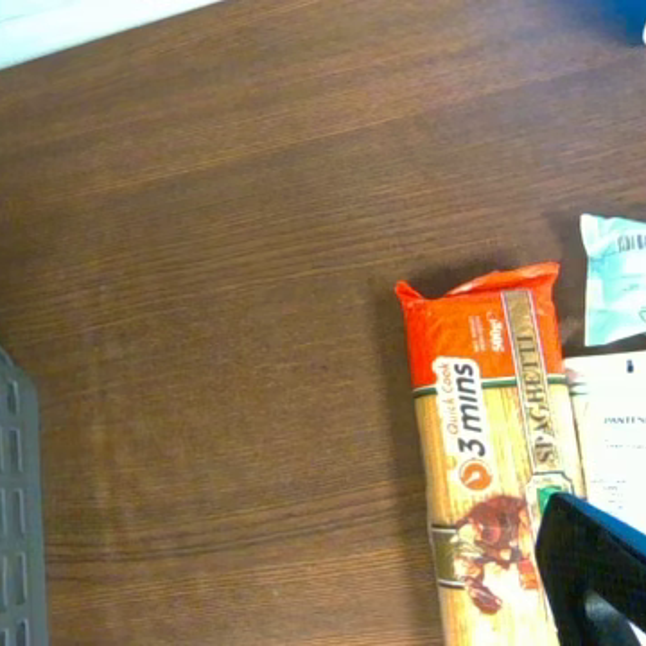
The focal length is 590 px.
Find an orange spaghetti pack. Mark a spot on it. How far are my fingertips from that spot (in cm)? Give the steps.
Where the fingertips would meet: at (248, 530), depth ≈ 9.5 cm
Orange spaghetti pack: at (490, 388), depth ≈ 32.2 cm
Forward = object depth - fingertip depth = 32.2 - 9.5 = 22.7 cm
Right of the fingertips ≈ 13.2 cm
Down from the fingertips ≈ 0.2 cm
Distance = √(forward² + right² + down²) = √(22.7² + 13.2² + 0.2²) = 26.3 cm
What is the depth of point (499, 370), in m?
0.323
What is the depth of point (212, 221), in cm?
42.5
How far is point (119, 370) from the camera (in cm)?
40.9
